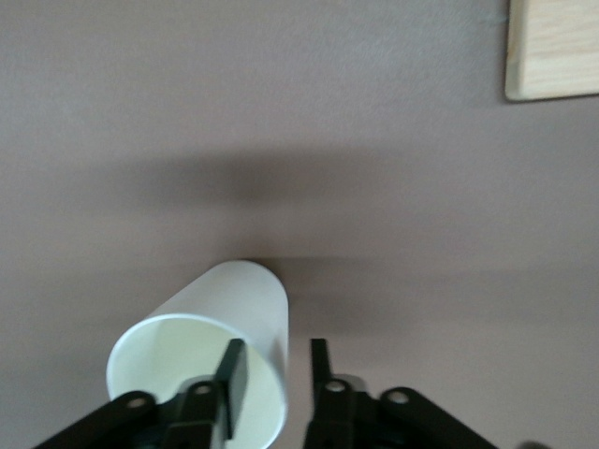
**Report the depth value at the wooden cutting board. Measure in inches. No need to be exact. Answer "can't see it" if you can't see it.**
roughly 6 inches

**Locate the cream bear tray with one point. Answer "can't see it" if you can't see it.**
can't see it

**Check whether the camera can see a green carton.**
no

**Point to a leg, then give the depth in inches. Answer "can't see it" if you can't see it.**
can't see it

